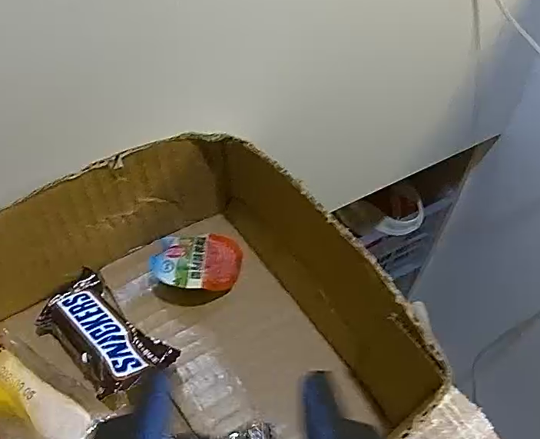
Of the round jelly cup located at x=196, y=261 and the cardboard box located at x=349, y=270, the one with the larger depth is the round jelly cup.
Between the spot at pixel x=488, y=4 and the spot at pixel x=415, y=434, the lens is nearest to the spot at pixel x=415, y=434.
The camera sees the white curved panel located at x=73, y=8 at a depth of 199 mm.
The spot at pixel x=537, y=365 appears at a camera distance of 615 mm.
